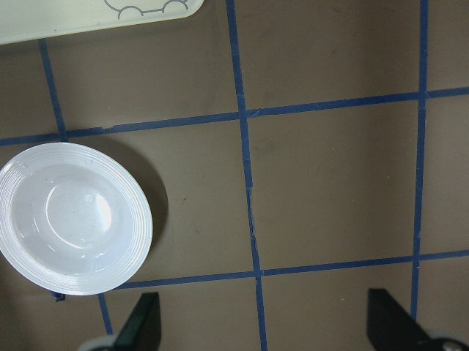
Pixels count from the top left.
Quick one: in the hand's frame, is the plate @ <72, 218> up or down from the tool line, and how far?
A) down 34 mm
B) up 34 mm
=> A
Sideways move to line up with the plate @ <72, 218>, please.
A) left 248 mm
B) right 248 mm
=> A
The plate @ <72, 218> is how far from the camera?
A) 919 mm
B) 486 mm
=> B
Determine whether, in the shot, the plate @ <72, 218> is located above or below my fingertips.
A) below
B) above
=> B
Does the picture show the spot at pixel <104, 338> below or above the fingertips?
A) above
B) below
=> B
